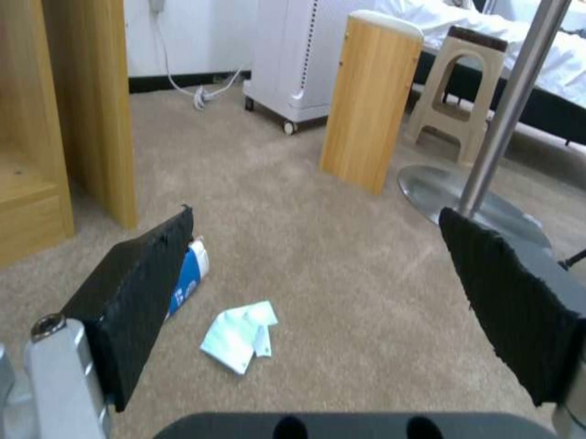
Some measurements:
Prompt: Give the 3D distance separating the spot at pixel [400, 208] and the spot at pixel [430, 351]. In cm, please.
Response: 46.4 centimeters.

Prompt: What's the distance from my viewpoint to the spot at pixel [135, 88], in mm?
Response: 1250 millimeters.

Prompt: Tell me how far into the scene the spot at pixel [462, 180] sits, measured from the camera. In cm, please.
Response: 127.3 centimeters.

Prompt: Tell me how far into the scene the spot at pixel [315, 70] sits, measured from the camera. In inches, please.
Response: 46.9 inches.

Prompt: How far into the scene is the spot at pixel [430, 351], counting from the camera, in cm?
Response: 55.6 centimeters.

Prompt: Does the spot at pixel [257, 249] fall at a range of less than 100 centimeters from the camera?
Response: Yep.

